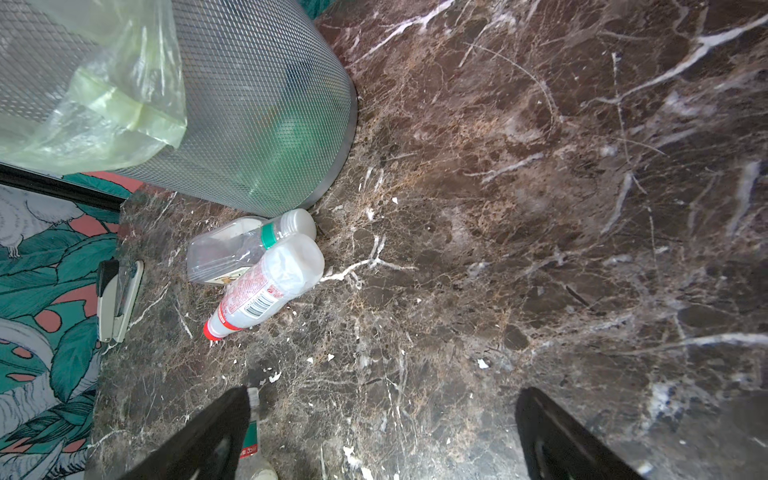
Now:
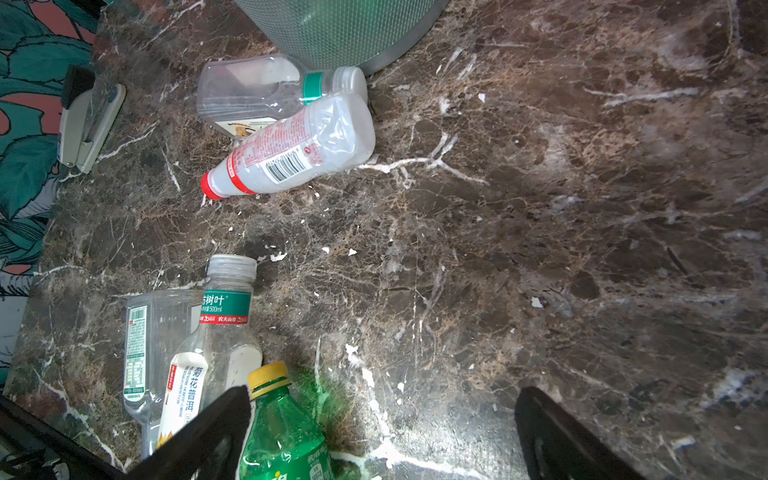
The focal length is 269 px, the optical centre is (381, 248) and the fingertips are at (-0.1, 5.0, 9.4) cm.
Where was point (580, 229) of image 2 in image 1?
[495, 288]
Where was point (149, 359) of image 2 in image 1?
out of view
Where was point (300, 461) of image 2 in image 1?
out of view
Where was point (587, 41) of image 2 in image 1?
[455, 138]
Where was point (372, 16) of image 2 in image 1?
[298, 171]
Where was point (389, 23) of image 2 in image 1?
[313, 169]
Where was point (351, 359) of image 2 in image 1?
[350, 460]
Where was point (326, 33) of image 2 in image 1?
[269, 195]
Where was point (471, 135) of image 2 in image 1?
[395, 232]
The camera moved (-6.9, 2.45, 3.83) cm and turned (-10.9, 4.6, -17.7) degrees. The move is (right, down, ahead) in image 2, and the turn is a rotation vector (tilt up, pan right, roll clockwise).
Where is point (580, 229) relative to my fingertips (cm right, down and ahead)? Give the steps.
Match in image 1: (495, 288)
Lens distortion: small
With the camera's turn undone = (495, 288) rotated by (10.9, -4.6, 17.7) degrees = (460, 265)
Parallax in x = 460 - 580 = -120 px
Pixels from centre = 460 - 381 = 79 px
Depth = (focal length * move right - pixels from centre * move ahead) / parallax = (269 * (-6.9) - 79 * 3.83) / (-120) = (-1856.1 - 302.57) / (-120) = -2158.67 / (-120) = 18.0 cm
Right of the camera = (x - centre x) * depth / focal length = (580 - 381) * 18.0 / 269 = 13.3 cm
Down from the camera = (y - centre y) * depth / focal length = (229 - 248) * 18.0 / 269 = -1.3 cm
Offset = (right, down, depth) - fingertips = (13.3, -1.3, 18.0) - (-0.1, 5.0, 9.4) = (13.4, -6.3, 8.6) cm
Between the fingers? no
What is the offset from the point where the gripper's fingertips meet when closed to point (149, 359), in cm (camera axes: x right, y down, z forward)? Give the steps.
Match in image 1: out of view, so can't triangulate
Depth ~ 23.8 cm
Right of the camera ~ -20.6 cm
Down from the camera ~ 9.1 cm
Offset = (right, down, depth) - fingertips = (-20.6, 9.1, 23.8) - (-0.1, 5.0, 9.4) = (-20.5, 4.1, 14.4) cm
Between the fingers? no
